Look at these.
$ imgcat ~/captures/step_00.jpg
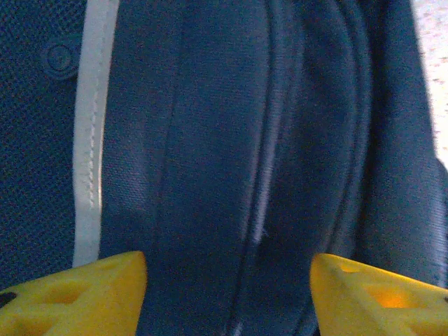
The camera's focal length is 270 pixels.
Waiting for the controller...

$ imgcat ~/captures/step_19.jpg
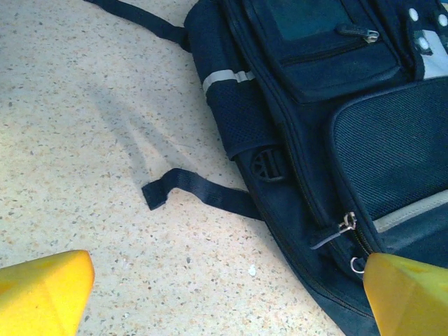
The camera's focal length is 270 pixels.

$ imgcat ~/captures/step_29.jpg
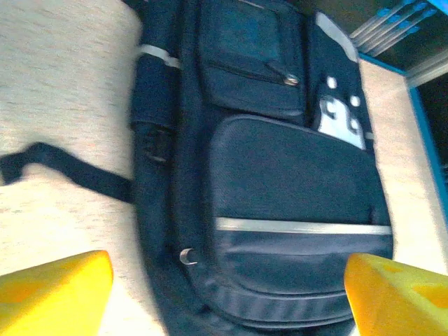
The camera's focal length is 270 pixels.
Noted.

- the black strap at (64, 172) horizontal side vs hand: left
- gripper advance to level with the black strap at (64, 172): 15.4 cm
